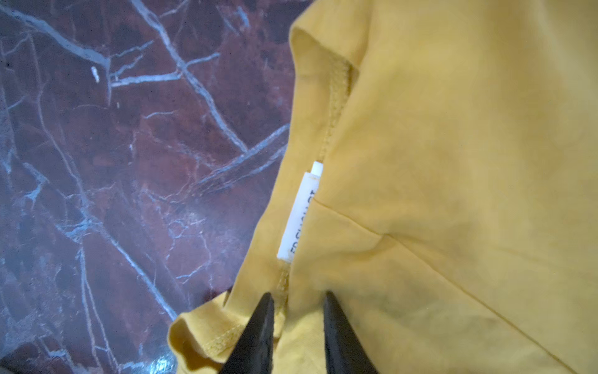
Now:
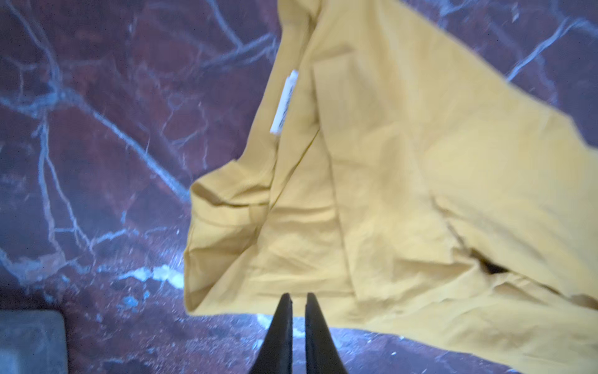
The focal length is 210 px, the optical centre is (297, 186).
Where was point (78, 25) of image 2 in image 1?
[94, 152]
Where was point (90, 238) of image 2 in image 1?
[118, 362]
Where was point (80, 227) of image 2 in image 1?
[111, 349]
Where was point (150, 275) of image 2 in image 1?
out of view
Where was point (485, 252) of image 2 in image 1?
out of view
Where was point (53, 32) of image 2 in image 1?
[79, 162]
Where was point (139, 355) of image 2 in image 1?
out of view
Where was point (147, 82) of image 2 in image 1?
[149, 206]
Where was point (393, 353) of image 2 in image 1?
out of view
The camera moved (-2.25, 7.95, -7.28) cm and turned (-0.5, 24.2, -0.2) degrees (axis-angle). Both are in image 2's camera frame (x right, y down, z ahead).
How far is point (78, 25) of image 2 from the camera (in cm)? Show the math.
Match in image 1: (94, 152)
Lens distortion: small, but non-square pixels can throw off triangulation
Depth by eye ≈ 14.0 cm
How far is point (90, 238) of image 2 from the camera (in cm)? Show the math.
Match in image 1: (118, 362)
Lens distortion: small, but non-square pixels can throw off triangulation
Depth by eye ≈ 15.7 cm
